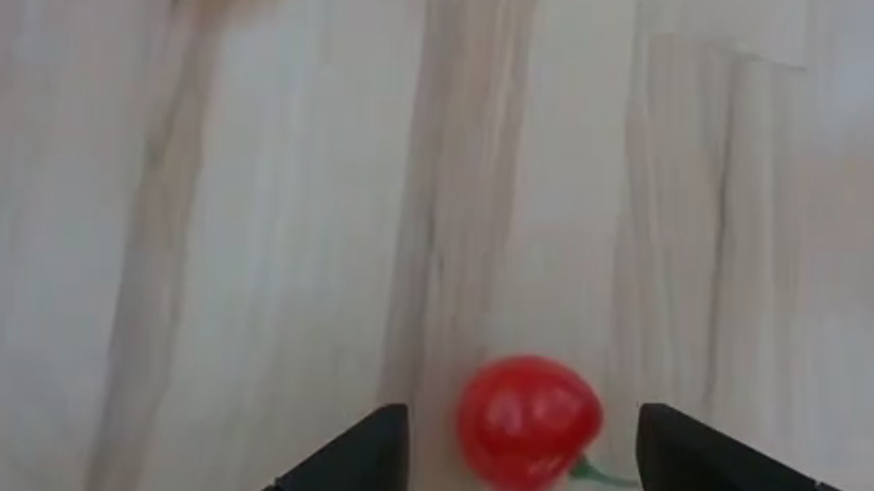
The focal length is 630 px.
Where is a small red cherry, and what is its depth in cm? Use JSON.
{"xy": [524, 425], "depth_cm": 10.8}
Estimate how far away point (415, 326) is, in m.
0.124
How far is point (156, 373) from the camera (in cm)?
11.1
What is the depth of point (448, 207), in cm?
12.8
